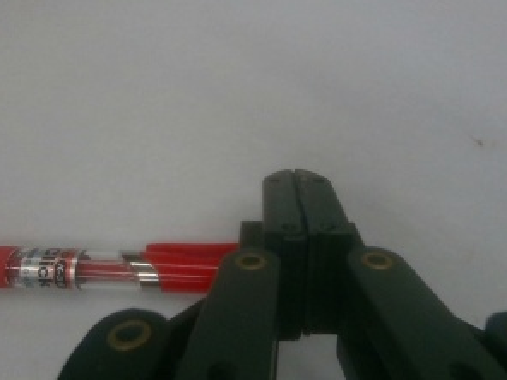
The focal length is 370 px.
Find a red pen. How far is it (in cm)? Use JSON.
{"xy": [173, 266], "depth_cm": 9.0}
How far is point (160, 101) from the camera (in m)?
0.14
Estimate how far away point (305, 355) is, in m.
0.10
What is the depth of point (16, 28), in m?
0.15
